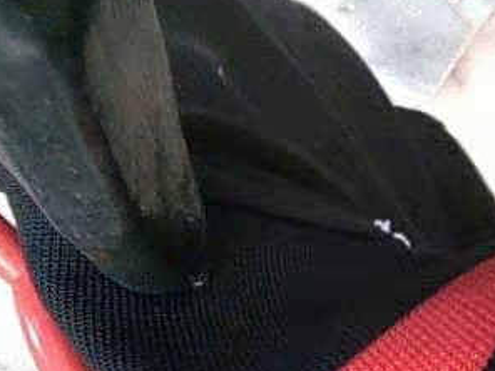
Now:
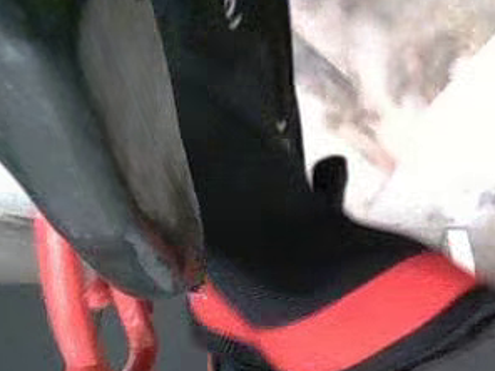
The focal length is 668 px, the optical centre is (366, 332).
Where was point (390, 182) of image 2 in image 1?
out of view
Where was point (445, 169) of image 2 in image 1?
out of view
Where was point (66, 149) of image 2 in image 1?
on the gripper
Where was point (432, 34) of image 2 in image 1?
out of view
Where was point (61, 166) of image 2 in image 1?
on the gripper
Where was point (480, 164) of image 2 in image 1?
out of view
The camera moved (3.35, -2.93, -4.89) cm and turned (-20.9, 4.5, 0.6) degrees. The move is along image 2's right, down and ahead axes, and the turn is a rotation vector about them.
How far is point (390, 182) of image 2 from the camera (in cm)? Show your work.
Same point in image 1: out of view, so can't triangulate
Depth by eye ~ 112.4 cm
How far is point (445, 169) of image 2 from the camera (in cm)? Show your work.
Same point in image 1: out of view, so can't triangulate
Depth by eye ~ 109.5 cm
